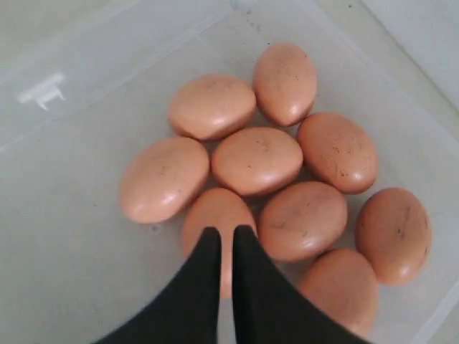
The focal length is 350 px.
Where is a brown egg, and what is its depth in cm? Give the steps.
Location: (392, 232)
Edge pixels: (364, 255), (426, 213)
Size in pixels = sqrt((426 - 364)^2 + (255 - 213)^2) = 75 px
Physical size: about 4.1 cm
Distance from the camera = focal length * physical size / size in pixels = 350 * 4.1 / 75 = 19.1 cm
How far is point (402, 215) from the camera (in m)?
0.196
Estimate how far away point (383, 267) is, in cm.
18.9
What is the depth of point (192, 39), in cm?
26.6
